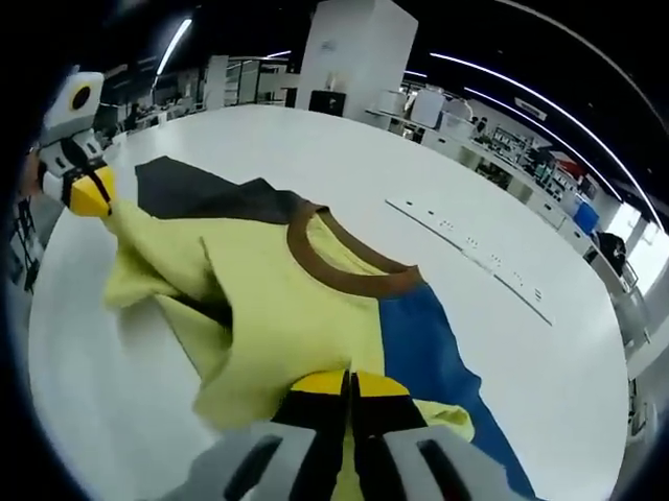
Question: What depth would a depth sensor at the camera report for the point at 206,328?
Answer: Approx. 0.114 m

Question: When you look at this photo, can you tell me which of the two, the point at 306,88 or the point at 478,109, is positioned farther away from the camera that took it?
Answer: The point at 478,109

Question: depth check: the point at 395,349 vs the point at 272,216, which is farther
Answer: The point at 272,216

